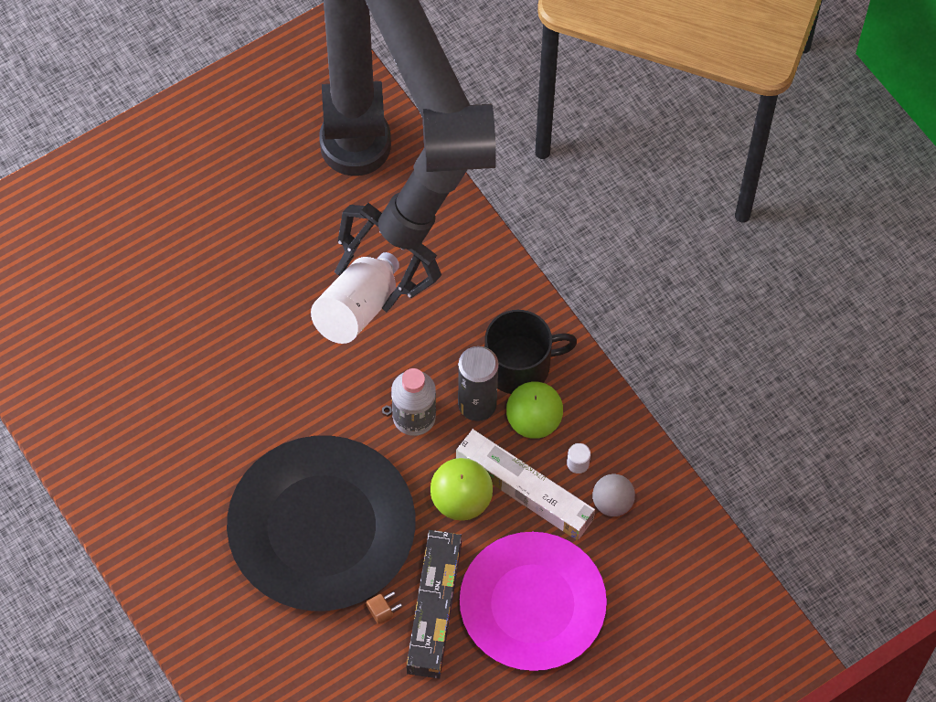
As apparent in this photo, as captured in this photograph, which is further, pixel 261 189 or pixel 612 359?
pixel 612 359

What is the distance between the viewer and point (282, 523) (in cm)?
333.3

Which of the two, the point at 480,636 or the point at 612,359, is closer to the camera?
the point at 480,636

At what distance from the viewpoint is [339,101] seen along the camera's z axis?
343.5cm

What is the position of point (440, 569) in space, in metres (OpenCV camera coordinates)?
(-0.037, 0.288, 3.272)

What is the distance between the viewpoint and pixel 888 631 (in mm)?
4129

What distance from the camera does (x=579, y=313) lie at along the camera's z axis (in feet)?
14.37

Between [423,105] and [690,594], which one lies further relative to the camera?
[690,594]

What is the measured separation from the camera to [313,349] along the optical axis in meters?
3.45

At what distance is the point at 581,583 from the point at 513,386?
29.4cm

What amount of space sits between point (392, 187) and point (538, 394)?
417mm

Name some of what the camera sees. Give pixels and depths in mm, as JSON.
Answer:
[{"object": "bottle", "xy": [355, 298], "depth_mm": 3174}, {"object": "can", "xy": [477, 383], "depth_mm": 3290}]

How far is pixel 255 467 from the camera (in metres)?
3.35

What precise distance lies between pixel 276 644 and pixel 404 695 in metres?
0.18

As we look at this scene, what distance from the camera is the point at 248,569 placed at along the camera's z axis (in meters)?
3.29

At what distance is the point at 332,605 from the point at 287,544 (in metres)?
0.11

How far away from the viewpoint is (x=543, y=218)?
4462mm

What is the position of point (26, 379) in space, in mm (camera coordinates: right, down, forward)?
(-607, 40, 3427)
